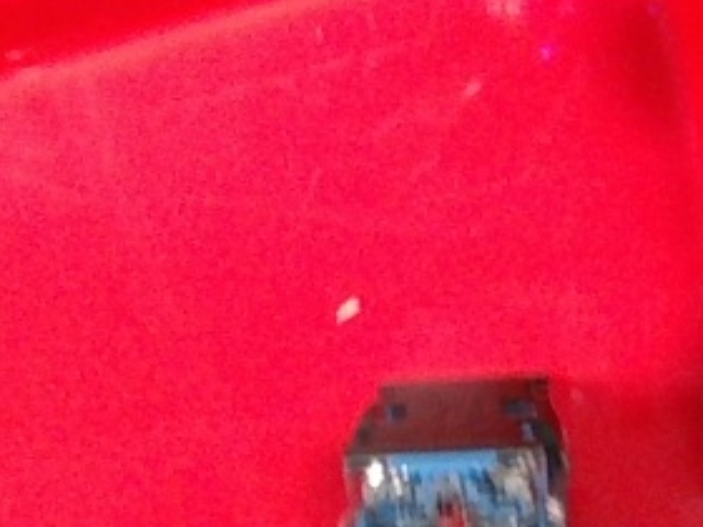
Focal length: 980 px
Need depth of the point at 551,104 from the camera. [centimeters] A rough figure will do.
16 centimeters
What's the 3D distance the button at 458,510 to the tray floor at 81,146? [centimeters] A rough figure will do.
9 centimeters
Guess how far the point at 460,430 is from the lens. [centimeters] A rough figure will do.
16 centimeters
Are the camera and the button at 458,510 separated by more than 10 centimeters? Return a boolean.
true
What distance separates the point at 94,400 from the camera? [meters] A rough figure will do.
0.20 meters
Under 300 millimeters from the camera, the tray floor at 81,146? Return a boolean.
true
